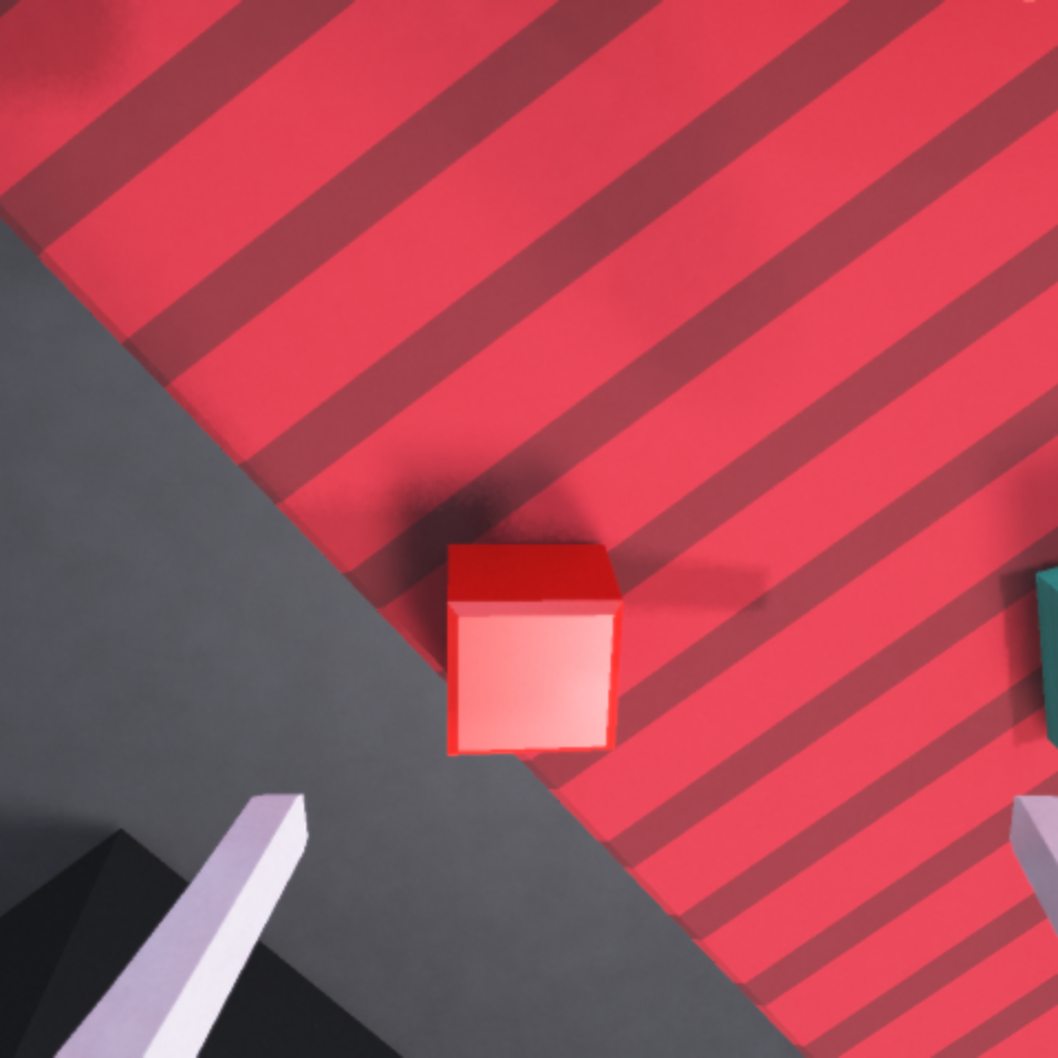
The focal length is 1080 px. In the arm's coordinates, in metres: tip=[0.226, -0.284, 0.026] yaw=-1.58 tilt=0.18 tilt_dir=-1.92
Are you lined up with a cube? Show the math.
Cube: at (532, 649)
Spot straight below the gripper: (616, 665)
Error right in the image ≈ -0.011 m
Error up in the image ≈ 0.004 m
Image right, in the arm's axes = (cos(yaw), sin(yaw)) = (cos(-1.58), sin(-1.58)) = (-0.009, -1.000)
Image up, in the arm's axes = (-sin(yaw), cos(yaw)) = (1.000, -0.009)
Move = error right × image right + error up × image up = -0.011 × (-0.009, -1.000) + 0.004 × (1.000, -0.009) = (0.004, 0.011) m
New position = tip + move = (0.226, -0.284) + (0.004, 0.011) = (0.230, -0.273) m
Length of the move = √(0.004² + 0.011²) = 0.012 m
Lined up (within 0.02 m)? 0.012 < 0.02, so yes
